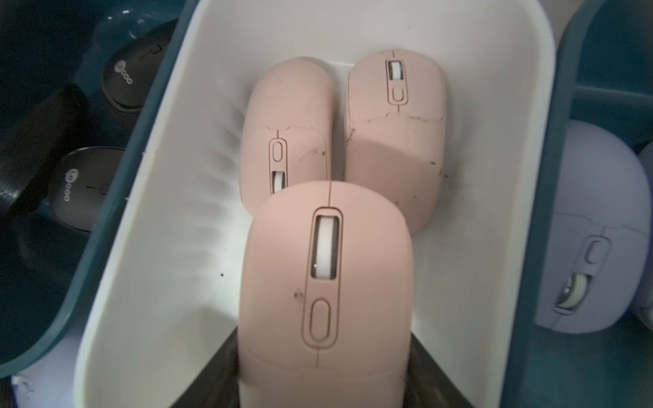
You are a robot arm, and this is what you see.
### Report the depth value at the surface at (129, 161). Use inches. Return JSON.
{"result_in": 4.2}

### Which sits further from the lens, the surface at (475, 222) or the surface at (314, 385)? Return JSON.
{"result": "surface at (475, 222)"}

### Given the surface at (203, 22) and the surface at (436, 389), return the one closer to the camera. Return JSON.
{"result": "surface at (436, 389)"}

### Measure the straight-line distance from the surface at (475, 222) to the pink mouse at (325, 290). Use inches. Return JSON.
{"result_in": 3.2}

